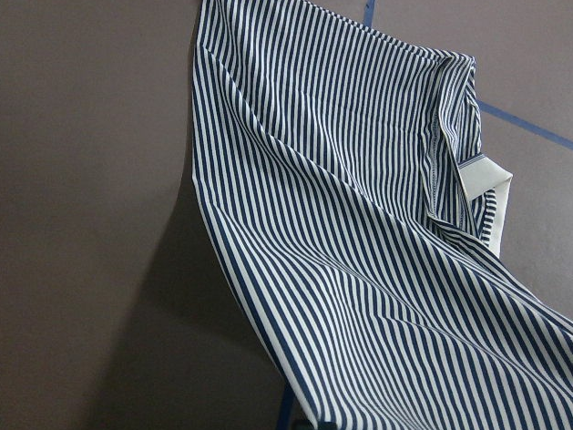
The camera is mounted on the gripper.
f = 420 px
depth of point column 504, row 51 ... 19.6 in
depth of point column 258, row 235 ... 13.2 in
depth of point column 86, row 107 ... 13.2 in
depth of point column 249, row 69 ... 14.8 in
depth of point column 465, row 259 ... 14.7 in
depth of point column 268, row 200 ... 14.1 in
